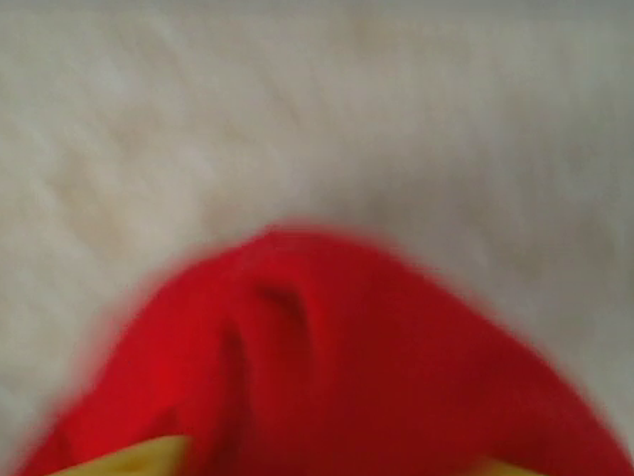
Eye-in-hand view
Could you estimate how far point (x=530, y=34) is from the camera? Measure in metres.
0.434 m.

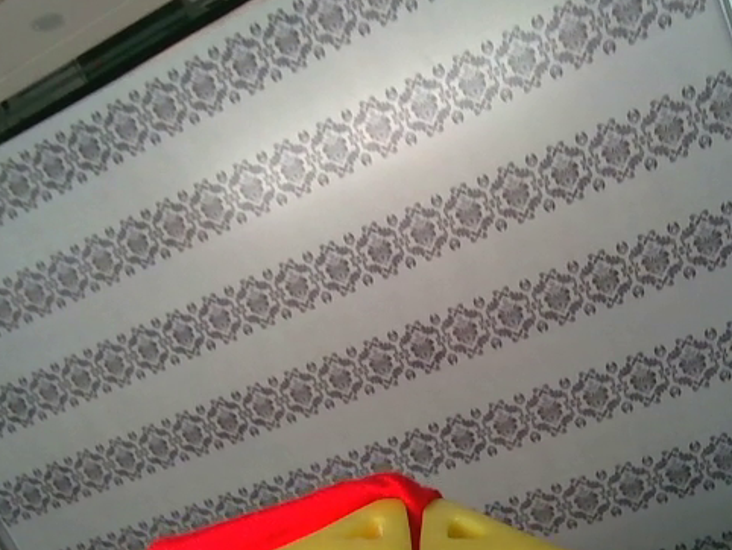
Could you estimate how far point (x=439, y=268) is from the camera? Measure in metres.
0.731 m.

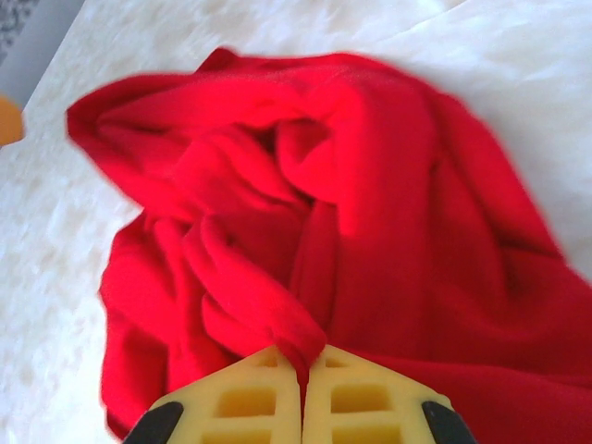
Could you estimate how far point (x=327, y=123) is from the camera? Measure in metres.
0.184 m.

